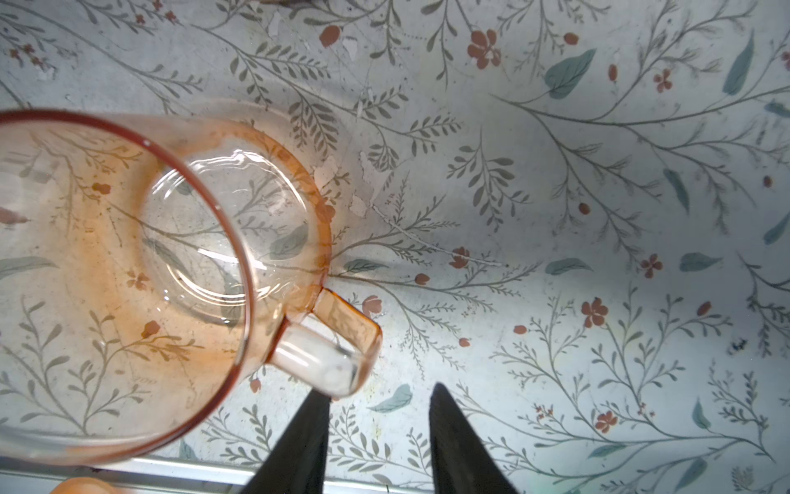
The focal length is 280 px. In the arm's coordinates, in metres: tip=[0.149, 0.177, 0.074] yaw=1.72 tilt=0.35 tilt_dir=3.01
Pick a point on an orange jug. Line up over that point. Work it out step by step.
Orange jug: pixel (128, 278)
Going straight down, the gripper lands at: (366, 318)
Gap right in the picture ≈ -0.122 m
Gap up in the picture ≈ 0.025 m
Picture right, in the arm's axes = (cos(yaw), sin(yaw)) = (cos(1.72), sin(1.72)) = (-0.149, 0.989)
Picture up, in the arm's axes = (-sin(yaw), cos(yaw)) = (-0.989, -0.149)
Move = gap right * picture right + gap up * picture up = -0.122 * (-0.149, 0.989) + 0.025 * (-0.989, -0.149) = (-0.007, -0.124) m
Goal = tip + move = (0.149, 0.177) + (-0.007, -0.124) = (0.142, 0.053) m
Length of the move = sqrt((-0.007)^2 + (-0.124)^2) = 0.124 m
Lined up before moving (within 0.02 m)? 0.124 >= 0.02, so no
